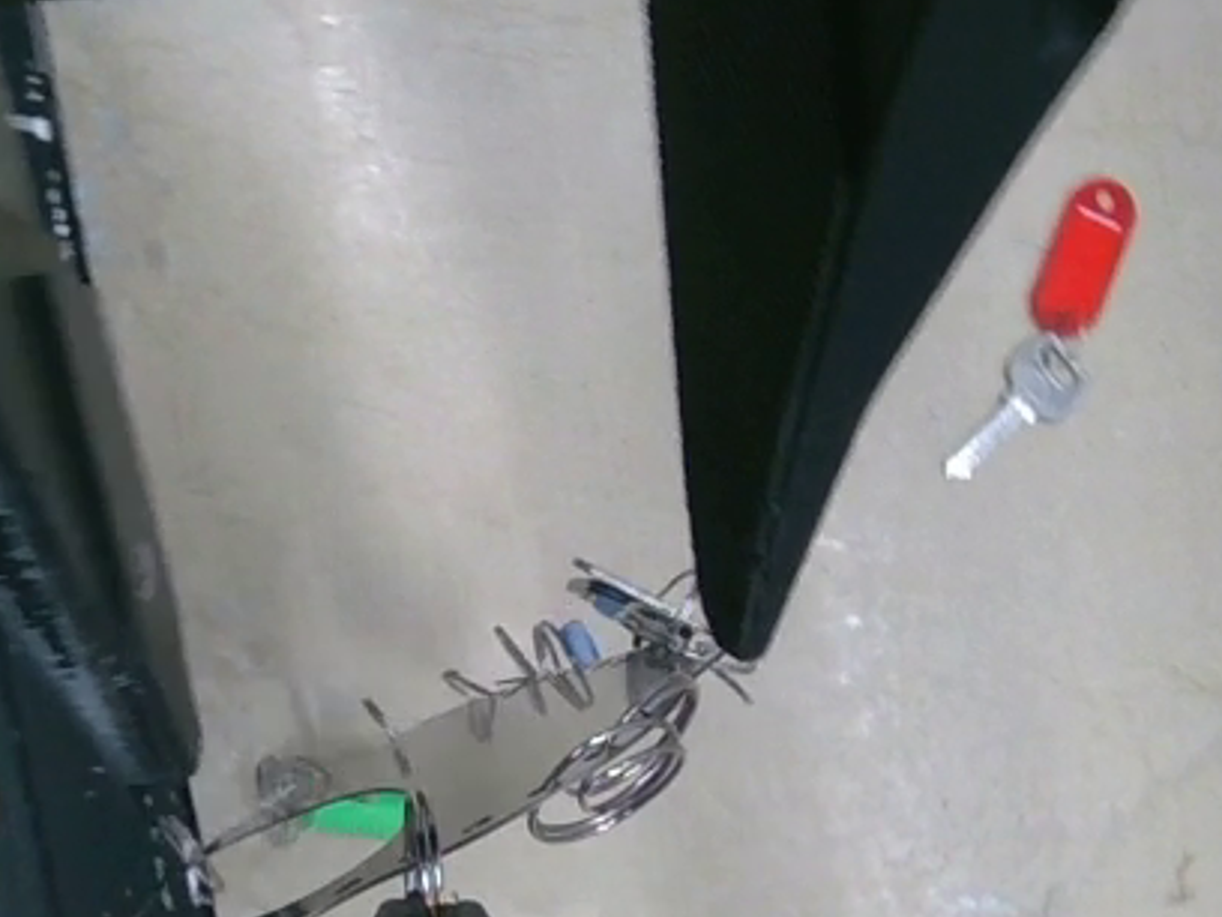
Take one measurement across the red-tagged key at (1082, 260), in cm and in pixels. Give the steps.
True span ≈ 5.0 cm
Edge pixels: (1053, 334), (1114, 181)
Apparent span = √((1114 − 1053)² + (334 − 181)²) = 165 px
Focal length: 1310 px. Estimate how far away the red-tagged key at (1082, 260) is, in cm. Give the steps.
Depth = focal length × true span / apparent span = 1310 × 5.0 / 165 = 39.7 cm
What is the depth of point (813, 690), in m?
0.398
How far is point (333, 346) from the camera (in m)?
0.374
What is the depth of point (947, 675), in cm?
40.2
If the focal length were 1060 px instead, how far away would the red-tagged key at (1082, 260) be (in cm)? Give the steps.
Depth = focal length × true span / apparent span = 1060 × 5.0 / 165 = 32.1 cm
